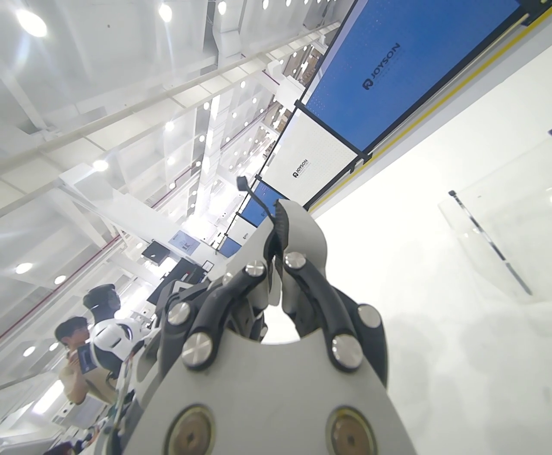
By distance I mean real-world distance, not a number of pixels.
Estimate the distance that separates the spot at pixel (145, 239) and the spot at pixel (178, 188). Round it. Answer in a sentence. That's roughly 2.4 metres.
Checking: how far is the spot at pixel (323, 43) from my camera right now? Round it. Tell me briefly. Close to 6.1 metres.
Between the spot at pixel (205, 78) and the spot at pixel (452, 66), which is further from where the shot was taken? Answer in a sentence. The spot at pixel (205, 78) lies farther out.
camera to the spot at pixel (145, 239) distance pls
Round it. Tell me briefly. Roughly 3.6 metres.
